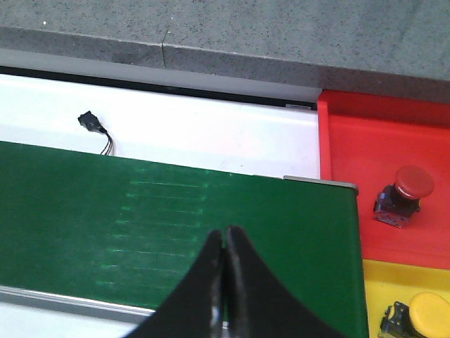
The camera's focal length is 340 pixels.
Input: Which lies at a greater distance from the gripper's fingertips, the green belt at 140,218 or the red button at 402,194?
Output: red button
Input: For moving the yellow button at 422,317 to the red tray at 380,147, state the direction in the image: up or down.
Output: up
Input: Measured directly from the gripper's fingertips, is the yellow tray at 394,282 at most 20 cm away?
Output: nope
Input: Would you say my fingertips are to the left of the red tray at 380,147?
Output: yep
